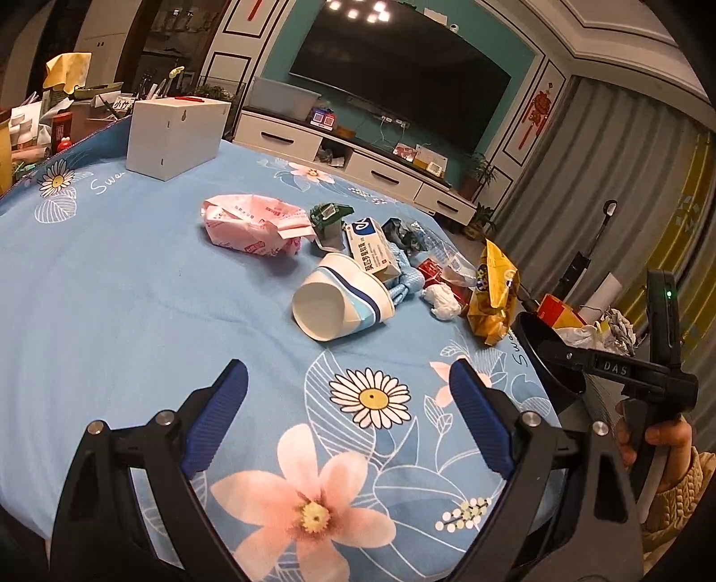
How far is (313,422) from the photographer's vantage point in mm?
167

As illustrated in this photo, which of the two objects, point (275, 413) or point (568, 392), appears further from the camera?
point (568, 392)

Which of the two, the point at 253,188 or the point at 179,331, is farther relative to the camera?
the point at 253,188

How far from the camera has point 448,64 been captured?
1532 mm

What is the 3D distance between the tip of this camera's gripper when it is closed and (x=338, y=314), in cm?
8.0

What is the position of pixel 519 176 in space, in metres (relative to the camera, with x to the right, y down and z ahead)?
(1.768, -1.137, 2.244)

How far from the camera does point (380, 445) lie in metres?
0.170

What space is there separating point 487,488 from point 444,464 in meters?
0.053

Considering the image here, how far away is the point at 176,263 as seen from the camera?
219 millimetres

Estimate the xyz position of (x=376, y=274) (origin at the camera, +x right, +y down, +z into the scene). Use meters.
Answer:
(0.032, -0.015, 0.308)

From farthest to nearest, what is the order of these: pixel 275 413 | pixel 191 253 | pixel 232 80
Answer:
pixel 232 80
pixel 191 253
pixel 275 413

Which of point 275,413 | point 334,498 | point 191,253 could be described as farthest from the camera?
point 191,253

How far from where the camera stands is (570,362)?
0.546ft

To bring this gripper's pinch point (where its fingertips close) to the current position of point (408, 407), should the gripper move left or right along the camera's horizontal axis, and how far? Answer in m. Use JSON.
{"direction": "right", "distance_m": 0.051}

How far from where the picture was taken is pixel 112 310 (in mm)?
152

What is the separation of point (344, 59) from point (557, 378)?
7.178 ft

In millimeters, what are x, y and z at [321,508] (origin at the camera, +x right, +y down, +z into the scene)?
(-15, 129, 122)

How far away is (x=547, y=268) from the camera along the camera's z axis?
1928 mm

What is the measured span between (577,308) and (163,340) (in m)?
2.329

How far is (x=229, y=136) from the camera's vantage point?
1509 millimetres

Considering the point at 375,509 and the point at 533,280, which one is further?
the point at 533,280

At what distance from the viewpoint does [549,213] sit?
6.426ft

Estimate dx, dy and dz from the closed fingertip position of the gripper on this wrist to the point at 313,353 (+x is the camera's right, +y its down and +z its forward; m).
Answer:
(-0.026, 0.017, 0.083)

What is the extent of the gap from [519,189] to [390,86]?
1.645 meters

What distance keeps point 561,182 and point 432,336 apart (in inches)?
103.70

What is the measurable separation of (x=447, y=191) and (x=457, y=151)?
0.447 meters

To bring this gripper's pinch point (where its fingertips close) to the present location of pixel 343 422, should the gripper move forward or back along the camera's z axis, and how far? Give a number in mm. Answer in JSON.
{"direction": "forward", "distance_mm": 45}
